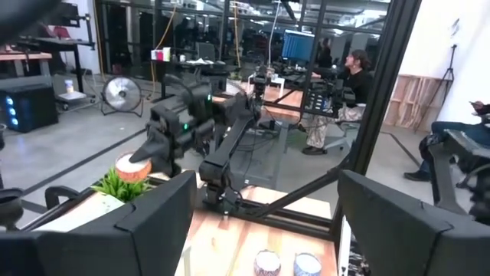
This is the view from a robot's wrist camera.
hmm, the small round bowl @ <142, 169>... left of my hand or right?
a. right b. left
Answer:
b.
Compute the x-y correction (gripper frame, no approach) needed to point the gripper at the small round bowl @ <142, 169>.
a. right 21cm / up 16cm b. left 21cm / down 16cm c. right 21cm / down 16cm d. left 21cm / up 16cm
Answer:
b.
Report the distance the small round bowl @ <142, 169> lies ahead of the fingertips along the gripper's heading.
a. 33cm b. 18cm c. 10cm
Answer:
a.
